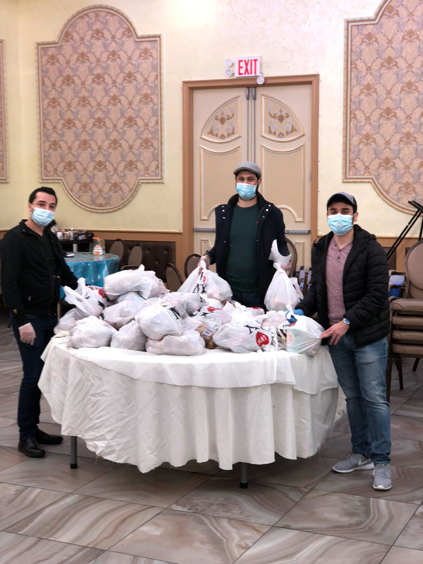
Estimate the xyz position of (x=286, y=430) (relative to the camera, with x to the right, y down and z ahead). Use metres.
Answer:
(0.32, 0.64, 2.91)

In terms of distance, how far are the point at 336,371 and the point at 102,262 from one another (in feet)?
11.9

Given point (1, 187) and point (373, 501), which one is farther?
point (1, 187)

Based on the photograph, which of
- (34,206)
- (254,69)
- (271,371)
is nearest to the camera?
(271,371)

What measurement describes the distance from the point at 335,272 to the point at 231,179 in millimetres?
4657

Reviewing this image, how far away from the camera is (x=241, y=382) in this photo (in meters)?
2.81

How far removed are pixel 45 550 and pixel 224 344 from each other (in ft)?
3.60

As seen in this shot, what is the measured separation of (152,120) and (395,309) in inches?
169

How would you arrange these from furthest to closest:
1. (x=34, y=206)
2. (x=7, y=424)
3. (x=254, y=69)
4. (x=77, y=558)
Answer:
1. (x=254, y=69)
2. (x=7, y=424)
3. (x=34, y=206)
4. (x=77, y=558)

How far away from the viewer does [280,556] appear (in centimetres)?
243

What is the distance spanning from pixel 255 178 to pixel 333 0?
3970mm

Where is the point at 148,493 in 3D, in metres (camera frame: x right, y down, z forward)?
(-0.28, 0.95, 3.01)

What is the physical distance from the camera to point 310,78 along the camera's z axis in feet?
23.0

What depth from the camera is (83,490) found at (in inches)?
120

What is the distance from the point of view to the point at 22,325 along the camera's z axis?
10.7 ft

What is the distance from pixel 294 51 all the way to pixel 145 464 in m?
5.37

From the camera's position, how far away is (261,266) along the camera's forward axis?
372cm

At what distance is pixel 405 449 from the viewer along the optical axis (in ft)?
11.8

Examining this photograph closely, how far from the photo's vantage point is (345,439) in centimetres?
375

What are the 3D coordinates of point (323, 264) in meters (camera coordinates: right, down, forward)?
(0.52, -0.08, 3.11)

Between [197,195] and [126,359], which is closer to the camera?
[126,359]

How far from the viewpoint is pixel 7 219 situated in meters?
8.16

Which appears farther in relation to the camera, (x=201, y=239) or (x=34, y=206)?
(x=201, y=239)
